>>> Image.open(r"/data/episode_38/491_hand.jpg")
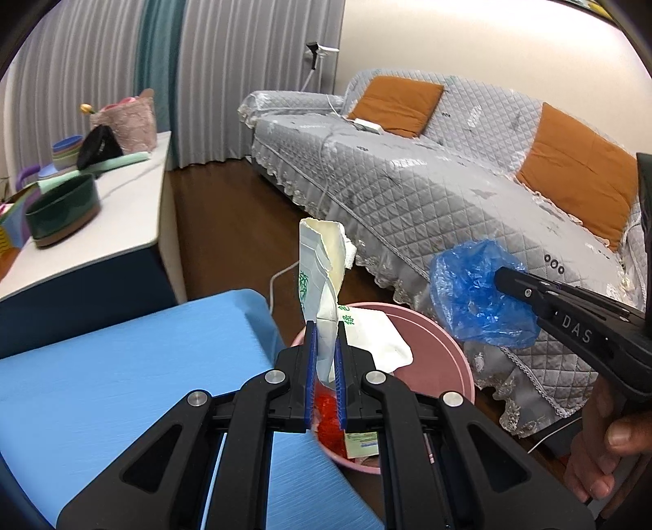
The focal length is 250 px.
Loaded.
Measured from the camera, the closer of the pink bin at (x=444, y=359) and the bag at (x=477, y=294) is the bag.
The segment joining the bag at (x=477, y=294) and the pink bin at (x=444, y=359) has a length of 218 mm.
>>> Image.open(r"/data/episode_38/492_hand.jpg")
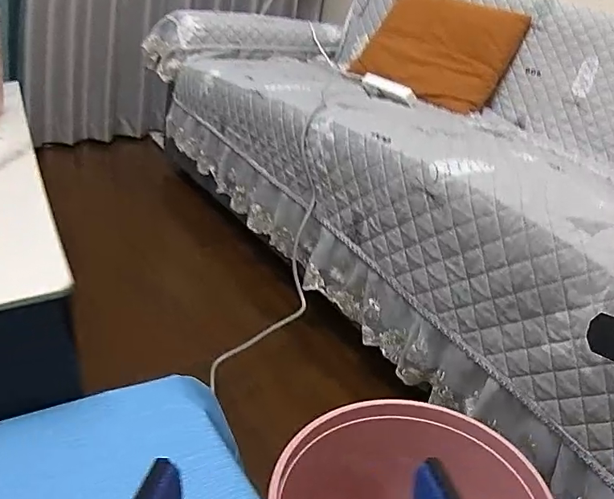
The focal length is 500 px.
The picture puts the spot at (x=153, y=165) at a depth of 1826 mm.
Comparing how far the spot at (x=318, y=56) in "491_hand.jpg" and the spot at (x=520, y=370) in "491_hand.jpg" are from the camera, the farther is the spot at (x=318, y=56) in "491_hand.jpg".
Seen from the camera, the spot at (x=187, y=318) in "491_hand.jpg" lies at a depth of 268 mm.
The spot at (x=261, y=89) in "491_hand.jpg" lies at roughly 1637 mm from the camera.
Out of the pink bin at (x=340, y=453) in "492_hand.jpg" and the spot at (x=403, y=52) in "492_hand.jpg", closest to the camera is the pink bin at (x=340, y=453) in "492_hand.jpg".
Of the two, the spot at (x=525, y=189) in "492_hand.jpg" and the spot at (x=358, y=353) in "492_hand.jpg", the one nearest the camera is the spot at (x=525, y=189) in "492_hand.jpg".
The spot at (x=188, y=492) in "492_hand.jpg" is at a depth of 286 mm.
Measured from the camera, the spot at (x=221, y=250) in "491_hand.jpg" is 915 mm away.
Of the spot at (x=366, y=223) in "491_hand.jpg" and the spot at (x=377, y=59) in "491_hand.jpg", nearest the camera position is the spot at (x=366, y=223) in "491_hand.jpg".
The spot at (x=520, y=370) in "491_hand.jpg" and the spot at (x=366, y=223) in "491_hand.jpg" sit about 569 mm from each other.
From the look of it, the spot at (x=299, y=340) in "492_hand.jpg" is 974 mm from the camera.
